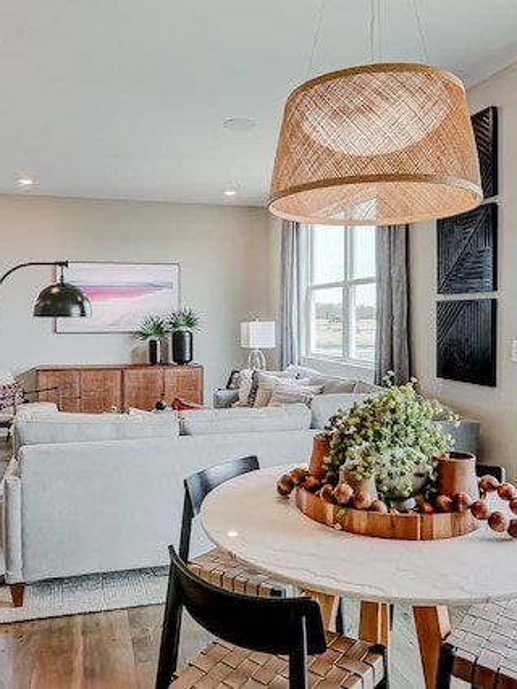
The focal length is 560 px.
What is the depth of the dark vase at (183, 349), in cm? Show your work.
Edge pixels: (181, 329), (181, 364)
Real span ~ 41.2 cm
Span in pixels = 364 - 329 = 35 px
Depth = focal length * real span / span in pixels = 560 * 41.2 / 35 = 659.2 cm
